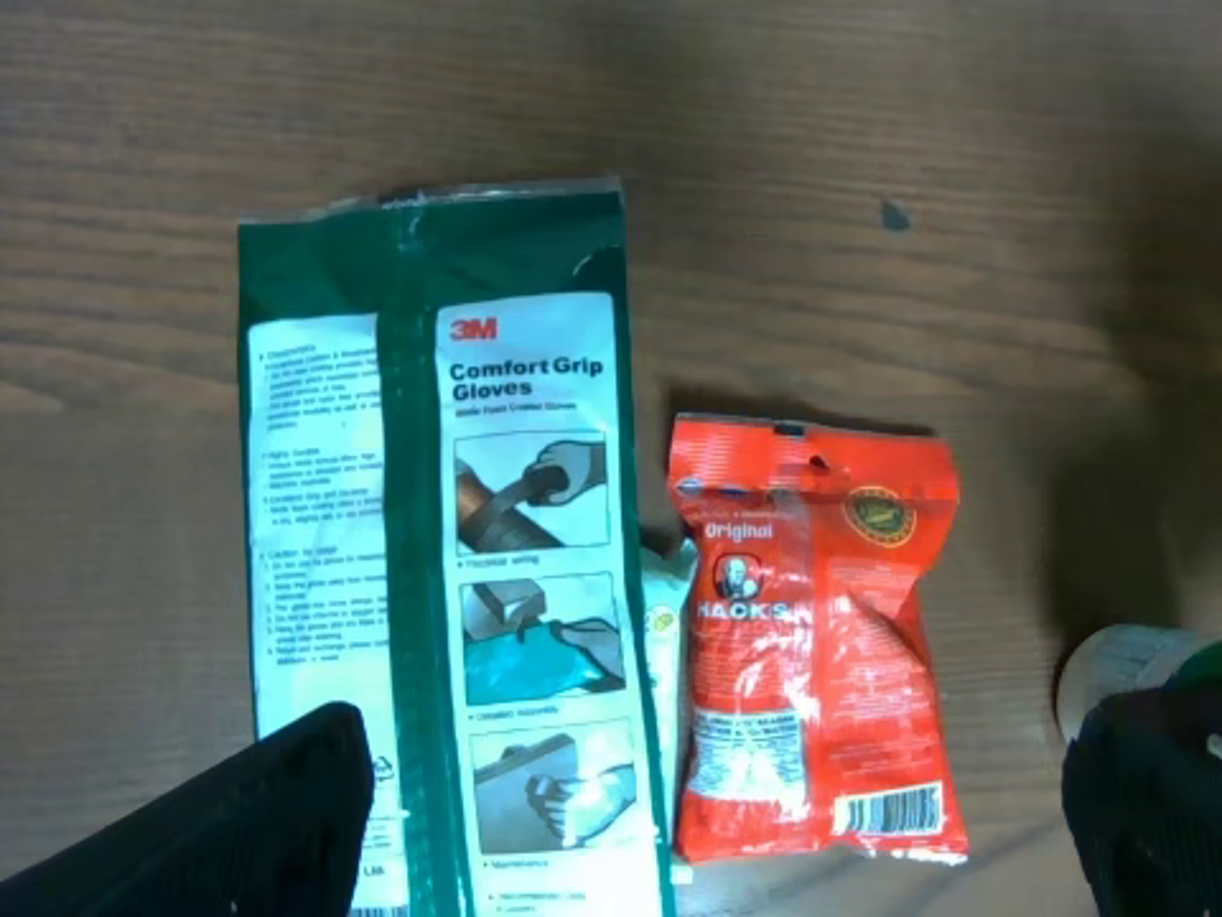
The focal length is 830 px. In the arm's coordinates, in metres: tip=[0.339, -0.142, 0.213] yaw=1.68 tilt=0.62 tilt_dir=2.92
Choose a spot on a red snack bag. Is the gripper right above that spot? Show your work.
Red snack bag: at (818, 505)
Where the gripper would land: (585, 629)
Offset right in the image ≈ 0.084 m
Offset up in the image ≈ 0.043 m
Image right, in the arm's axes = (cos(yaw), sin(yaw)) = (cos(1.68), sin(1.68)) = (-0.109, 0.994)
Image up, in the arm's axes = (-sin(yaw), cos(yaw)) = (-0.994, -0.109)
Move = offset right × image right + offset up × image up = 0.084 × (-0.109, 0.994) + 0.043 × (-0.994, -0.109) = (-0.052, 0.079) m
New position = tip + move = (0.339, -0.142) + (-0.052, 0.079) = (0.287, -0.063) m
Distance to move = √((-0.052)² + 0.079²) = 0.095 m
Lined up (within 0.02 m)? 0.095 ≥ 0.02, so no
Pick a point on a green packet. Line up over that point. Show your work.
Green packet: at (434, 304)
Where the gripper would land: (585, 629)
Offset right in the image ≈ -0.053 m
Offset up in the image ≈ 0.108 m
Image right, in the arm's axes = (cos(yaw), sin(yaw)) = (cos(1.68), sin(1.68)) = (-0.109, 0.994)
Image up, in the arm's axes = (-sin(yaw), cos(yaw)) = (-0.994, -0.109)
Move = offset right × image right + offset up × image up = -0.053 × (-0.109, 0.994) + 0.108 × (-0.994, -0.109) = (-0.102, -0.064) m
New position = tip + move = (0.339, -0.142) + (-0.102, -0.064) = (0.237, -0.206) m
Distance to move = √((-0.102)² + (-0.064)²) = 0.120 m
Lined up before moving (within 0.02 m)? 0.120 ≥ 0.02, so no
